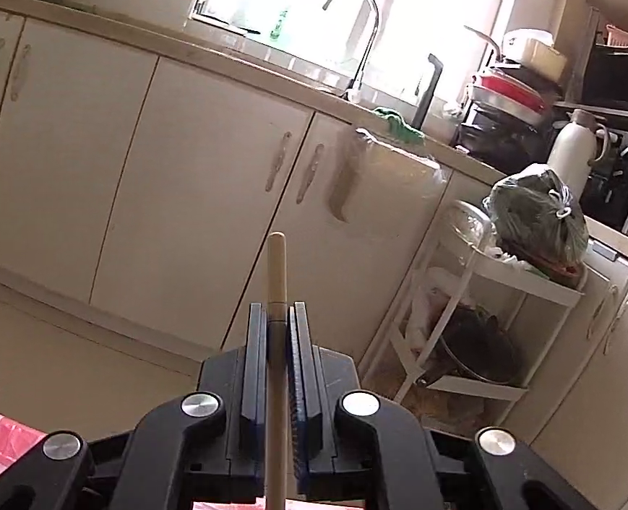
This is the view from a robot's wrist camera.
Tell me whether the spot at pixel (146, 341) is closer to the camera than the spot at pixel (20, 506).
Options: No | Yes
No
Is the spot at pixel (551, 27) farther from the camera than the spot at pixel (11, 214), or is it the other way around?
Options: the spot at pixel (551, 27) | the spot at pixel (11, 214)
the spot at pixel (551, 27)
Say which is nearer to the lens: the spot at pixel (91, 261) or the spot at pixel (503, 89).
Options: the spot at pixel (91, 261) | the spot at pixel (503, 89)
the spot at pixel (91, 261)
What distance separates the spot at pixel (188, 180) from the camera?
Options: 149cm | 101cm
101cm
